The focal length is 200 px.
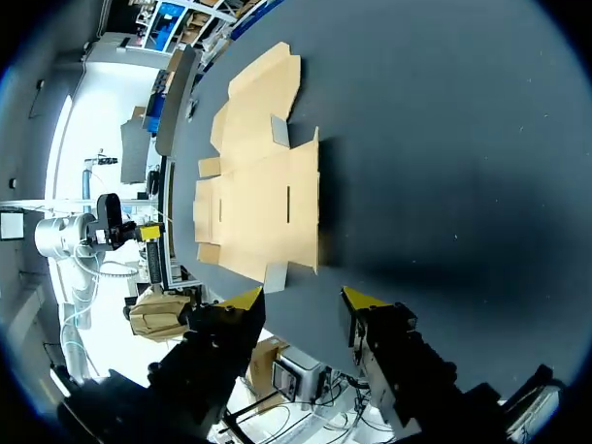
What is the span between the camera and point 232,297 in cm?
35.6

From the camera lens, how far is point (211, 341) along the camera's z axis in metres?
0.065

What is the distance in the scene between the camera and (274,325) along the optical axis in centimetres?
27.3

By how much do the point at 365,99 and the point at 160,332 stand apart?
2.594 m

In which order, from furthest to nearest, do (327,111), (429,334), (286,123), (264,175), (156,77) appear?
1. (156,77)
2. (264,175)
3. (286,123)
4. (327,111)
5. (429,334)

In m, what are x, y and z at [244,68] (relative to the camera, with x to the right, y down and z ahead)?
(-0.118, -0.336, 0.345)

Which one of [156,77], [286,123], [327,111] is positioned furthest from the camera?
[156,77]

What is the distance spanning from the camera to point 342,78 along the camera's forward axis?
7.29 inches

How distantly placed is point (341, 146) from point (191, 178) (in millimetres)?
479

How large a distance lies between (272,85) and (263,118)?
0.198 ft

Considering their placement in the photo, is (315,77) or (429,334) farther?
(315,77)

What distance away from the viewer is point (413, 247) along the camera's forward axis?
145 mm

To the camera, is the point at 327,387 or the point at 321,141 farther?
the point at 327,387

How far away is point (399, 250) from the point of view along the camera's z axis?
15.4cm

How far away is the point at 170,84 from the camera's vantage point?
136.1cm

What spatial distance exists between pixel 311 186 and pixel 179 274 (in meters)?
3.182

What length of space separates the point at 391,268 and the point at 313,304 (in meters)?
0.102

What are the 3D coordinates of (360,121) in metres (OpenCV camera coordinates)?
(0.062, -0.098, 0.175)

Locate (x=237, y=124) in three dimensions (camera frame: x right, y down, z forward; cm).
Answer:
(-11.1, -18.1, 34.0)

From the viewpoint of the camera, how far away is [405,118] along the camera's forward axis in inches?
5.66

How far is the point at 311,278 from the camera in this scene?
0.729ft

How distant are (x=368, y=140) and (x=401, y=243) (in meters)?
0.099
